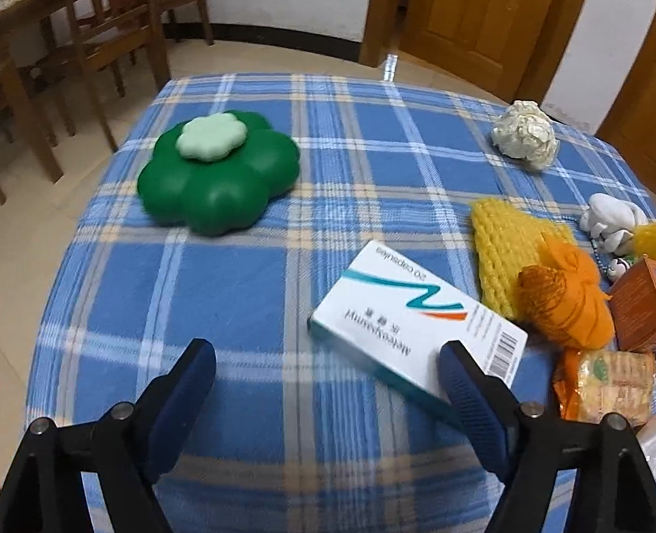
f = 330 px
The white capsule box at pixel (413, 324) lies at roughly 13 centimetres from the camera.
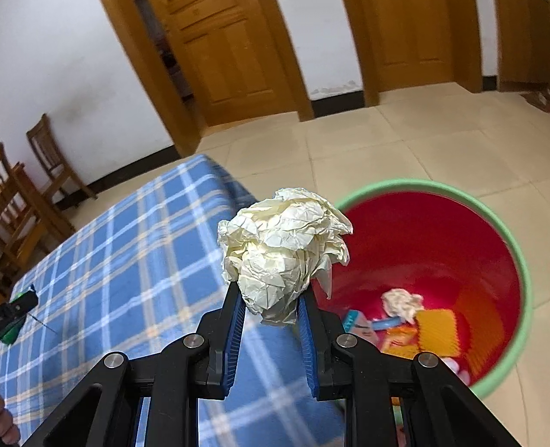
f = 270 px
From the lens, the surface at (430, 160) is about 105 centimetres away.
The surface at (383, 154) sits 118 centimetres from the camera.
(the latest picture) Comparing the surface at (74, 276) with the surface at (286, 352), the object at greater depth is the surface at (74, 276).
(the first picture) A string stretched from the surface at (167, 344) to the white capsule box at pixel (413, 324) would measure 11 centimetres.
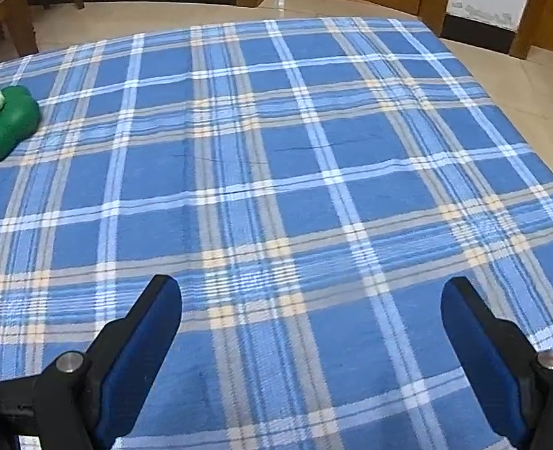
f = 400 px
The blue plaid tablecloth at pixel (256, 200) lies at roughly 25 centimetres from the camera.
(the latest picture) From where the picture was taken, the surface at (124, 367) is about 8 centimetres away.
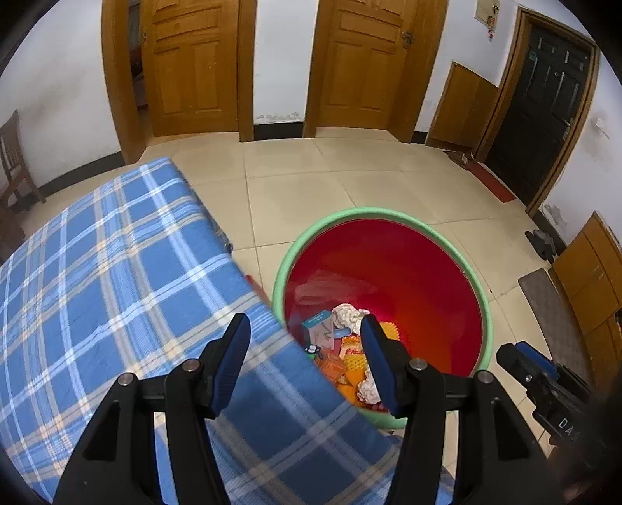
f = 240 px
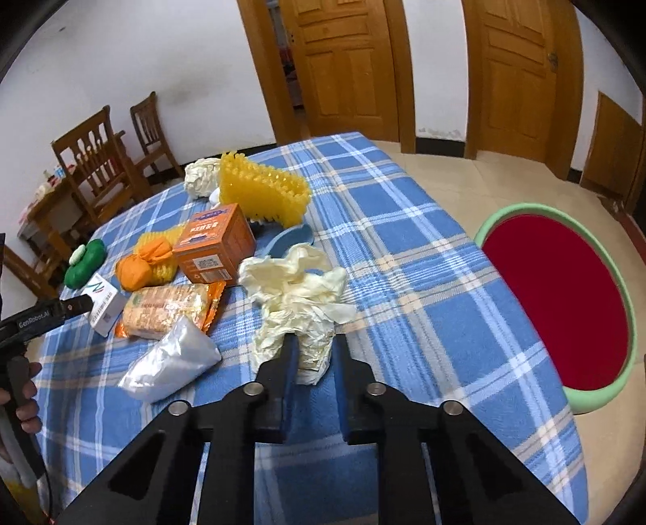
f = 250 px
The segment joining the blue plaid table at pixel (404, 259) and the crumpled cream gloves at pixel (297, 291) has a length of 9 centimetres.
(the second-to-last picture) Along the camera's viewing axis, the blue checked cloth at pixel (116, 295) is 16 centimetres out.
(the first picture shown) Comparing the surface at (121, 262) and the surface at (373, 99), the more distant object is the surface at (373, 99).
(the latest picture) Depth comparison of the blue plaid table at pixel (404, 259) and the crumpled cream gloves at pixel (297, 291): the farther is the blue plaid table.
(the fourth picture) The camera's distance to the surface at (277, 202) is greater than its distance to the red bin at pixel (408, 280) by 76 centimetres.
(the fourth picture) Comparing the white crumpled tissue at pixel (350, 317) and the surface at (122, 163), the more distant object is the surface at (122, 163).
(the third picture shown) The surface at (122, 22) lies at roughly 164 centimetres from the camera.
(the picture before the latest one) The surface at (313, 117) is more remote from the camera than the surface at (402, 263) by 116 centimetres.
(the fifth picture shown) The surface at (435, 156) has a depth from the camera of 140 centimetres.
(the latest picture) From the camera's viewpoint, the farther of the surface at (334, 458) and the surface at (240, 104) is the surface at (240, 104).
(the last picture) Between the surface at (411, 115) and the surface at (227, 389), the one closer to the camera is the surface at (227, 389).
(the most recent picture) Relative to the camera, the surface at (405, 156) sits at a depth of 144 centimetres.
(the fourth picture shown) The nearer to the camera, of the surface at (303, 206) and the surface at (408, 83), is the surface at (303, 206).
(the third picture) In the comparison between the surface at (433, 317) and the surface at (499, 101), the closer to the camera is the surface at (433, 317).
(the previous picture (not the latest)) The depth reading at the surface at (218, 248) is 20 centimetres.
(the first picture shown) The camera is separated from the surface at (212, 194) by 15 centimetres.
